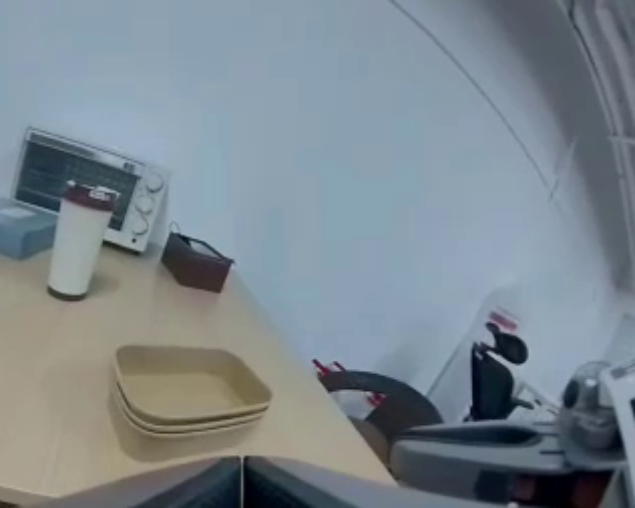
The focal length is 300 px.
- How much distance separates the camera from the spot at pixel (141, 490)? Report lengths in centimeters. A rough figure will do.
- 6 cm from the camera.
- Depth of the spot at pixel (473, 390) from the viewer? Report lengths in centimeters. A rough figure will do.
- Around 156 cm.
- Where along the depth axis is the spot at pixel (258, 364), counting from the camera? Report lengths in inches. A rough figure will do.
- The spot at pixel (258, 364) sits about 20 in away.
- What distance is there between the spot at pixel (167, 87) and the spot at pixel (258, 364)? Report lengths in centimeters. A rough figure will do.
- The distance is about 97 cm.
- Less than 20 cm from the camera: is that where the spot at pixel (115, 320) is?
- No.
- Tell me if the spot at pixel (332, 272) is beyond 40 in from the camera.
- Yes.
